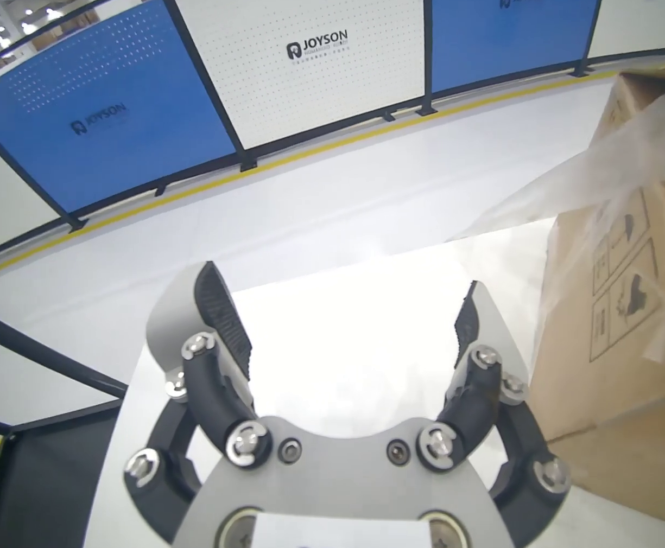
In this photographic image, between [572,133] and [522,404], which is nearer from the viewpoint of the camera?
[522,404]

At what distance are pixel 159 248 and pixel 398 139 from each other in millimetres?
1716

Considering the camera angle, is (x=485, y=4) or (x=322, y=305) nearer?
(x=322, y=305)

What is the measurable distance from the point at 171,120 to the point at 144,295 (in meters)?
1.153

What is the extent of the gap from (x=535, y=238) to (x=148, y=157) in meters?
2.234

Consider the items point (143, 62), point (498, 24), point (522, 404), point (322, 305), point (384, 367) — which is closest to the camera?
point (522, 404)

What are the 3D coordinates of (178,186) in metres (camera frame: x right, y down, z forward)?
(-1.207, -0.683, 2.023)

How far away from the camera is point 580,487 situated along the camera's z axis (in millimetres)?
146

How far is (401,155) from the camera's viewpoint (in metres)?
1.656

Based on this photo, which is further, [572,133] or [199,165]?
[199,165]

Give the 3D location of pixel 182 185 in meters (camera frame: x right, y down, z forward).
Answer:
(-1.177, -0.691, 2.022)

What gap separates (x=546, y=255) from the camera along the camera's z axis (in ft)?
0.844

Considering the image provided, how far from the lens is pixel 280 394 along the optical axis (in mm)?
237

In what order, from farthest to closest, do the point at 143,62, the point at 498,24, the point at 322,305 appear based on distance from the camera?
the point at 498,24
the point at 143,62
the point at 322,305

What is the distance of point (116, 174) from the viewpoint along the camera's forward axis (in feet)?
5.844

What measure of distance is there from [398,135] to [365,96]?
0.381m

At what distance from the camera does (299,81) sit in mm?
1693

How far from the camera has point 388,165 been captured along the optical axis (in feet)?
5.290

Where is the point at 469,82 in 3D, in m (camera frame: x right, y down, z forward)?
(1.073, -1.511, 1.901)

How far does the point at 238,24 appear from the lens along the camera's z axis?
1399 mm

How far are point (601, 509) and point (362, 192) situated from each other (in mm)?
1490

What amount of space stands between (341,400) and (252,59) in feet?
6.600

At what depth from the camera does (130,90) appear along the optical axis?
57.32 inches
